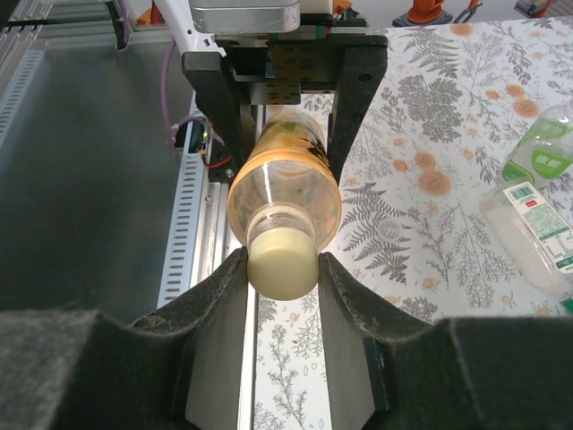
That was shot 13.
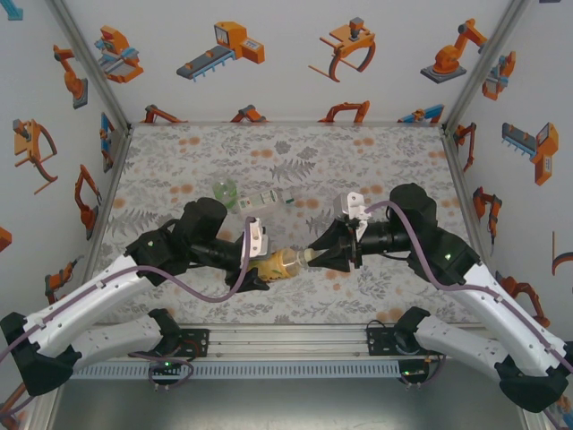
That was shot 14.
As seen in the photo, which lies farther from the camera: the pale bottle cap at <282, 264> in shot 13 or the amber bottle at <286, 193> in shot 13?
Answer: The amber bottle.
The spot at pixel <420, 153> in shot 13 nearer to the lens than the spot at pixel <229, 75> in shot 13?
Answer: No.
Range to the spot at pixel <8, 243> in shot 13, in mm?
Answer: ~520 mm.
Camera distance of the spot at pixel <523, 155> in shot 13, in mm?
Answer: ~439 mm.
